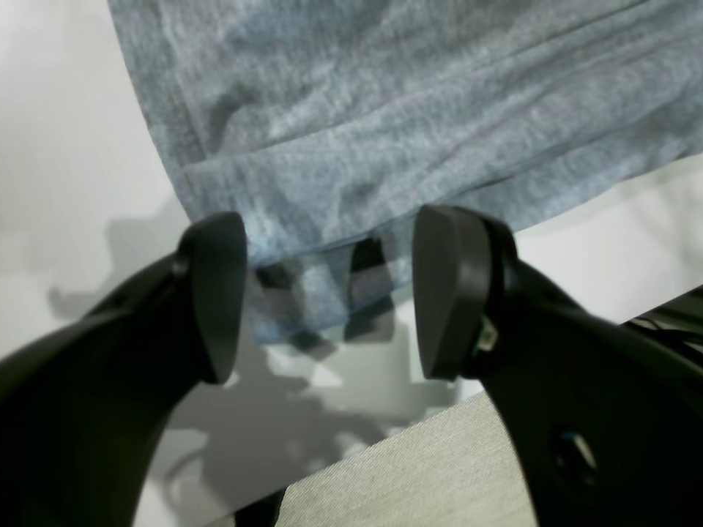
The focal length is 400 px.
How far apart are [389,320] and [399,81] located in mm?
110

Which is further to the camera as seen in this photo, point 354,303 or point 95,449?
point 354,303

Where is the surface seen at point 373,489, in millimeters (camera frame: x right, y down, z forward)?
(56, 601, 1051)

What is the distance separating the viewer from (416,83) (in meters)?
0.179

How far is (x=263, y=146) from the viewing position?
17.4cm

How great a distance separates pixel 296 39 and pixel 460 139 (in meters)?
0.083

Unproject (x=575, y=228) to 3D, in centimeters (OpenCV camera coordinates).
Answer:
(11.7, -1.8, 21.2)

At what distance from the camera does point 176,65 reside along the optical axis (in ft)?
0.542

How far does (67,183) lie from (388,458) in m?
1.055

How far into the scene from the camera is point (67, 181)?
0.561 feet

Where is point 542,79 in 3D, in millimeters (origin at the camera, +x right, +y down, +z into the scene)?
(86, -83, 183)

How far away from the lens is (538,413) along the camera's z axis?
0.077 metres

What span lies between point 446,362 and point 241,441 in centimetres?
14.9

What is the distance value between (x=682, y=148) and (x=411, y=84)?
14.0 cm

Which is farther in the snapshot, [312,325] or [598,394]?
[312,325]

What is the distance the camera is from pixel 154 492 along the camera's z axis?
0.199m

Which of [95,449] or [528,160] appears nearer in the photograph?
[95,449]

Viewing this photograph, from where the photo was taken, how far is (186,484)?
0.655 feet

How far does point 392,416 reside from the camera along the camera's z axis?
8.03 inches

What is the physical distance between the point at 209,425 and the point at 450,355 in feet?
0.507

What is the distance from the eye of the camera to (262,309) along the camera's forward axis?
0.184m
